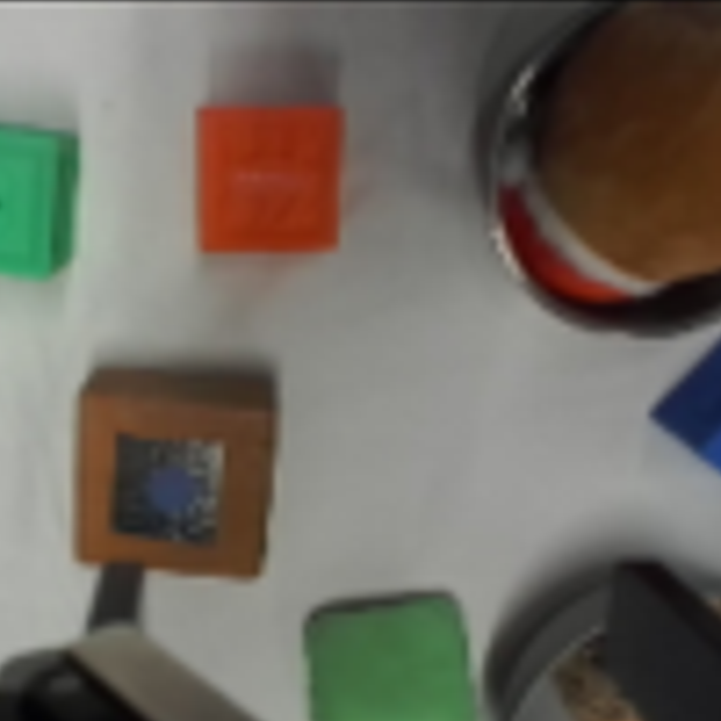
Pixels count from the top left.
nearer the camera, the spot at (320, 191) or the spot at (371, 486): The spot at (320, 191).
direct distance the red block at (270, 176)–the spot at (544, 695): 301 mm.
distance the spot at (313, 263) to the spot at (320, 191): 62 mm.
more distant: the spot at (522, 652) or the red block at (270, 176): The spot at (522, 652).
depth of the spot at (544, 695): 460 mm.
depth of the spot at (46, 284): 395 mm.
